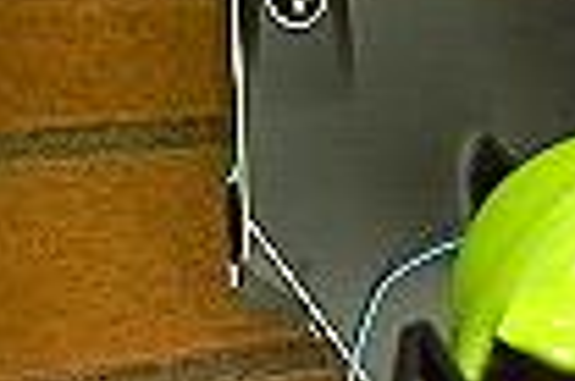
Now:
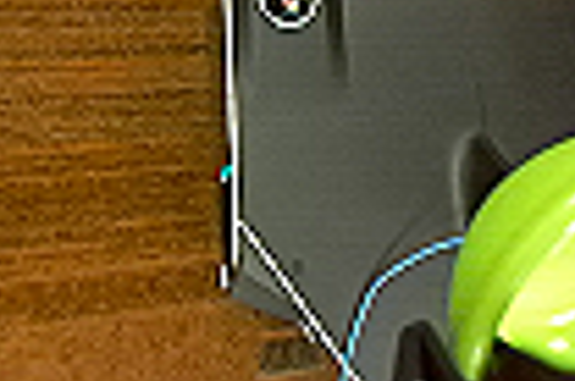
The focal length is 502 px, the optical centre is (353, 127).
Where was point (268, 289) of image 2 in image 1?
moved
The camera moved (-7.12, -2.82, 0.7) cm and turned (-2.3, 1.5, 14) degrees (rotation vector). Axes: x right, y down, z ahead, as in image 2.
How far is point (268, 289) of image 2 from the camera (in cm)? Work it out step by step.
Match in image 1: it moved, so can't triangulate
Depth by eye: about 39.3 cm
